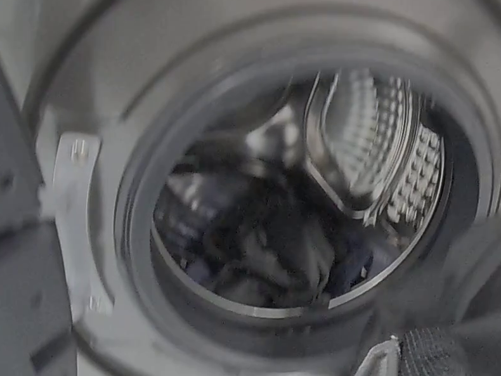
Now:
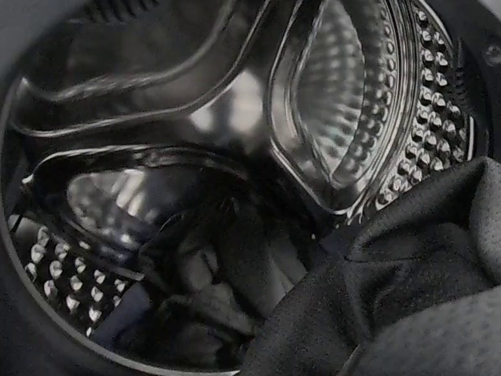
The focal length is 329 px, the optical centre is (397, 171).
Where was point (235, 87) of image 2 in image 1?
[282, 117]
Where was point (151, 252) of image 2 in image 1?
[212, 234]
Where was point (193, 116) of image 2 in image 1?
[248, 138]
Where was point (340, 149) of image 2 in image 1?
[359, 164]
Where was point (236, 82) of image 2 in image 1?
[281, 114]
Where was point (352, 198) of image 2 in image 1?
[368, 202]
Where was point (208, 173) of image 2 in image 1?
[257, 180]
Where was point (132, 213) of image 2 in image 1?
[196, 207]
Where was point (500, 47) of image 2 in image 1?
[434, 104]
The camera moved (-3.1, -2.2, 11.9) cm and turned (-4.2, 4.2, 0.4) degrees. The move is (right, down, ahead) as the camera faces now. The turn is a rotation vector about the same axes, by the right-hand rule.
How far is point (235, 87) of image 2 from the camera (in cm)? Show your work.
Same point in image 1: (282, 117)
Lens distortion: too large to triangulate
Estimated depth ≈ 31.8 cm
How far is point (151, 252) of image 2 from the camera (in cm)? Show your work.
Same point in image 1: (212, 234)
Lens distortion: too large to triangulate
Estimated depth ≈ 28.2 cm
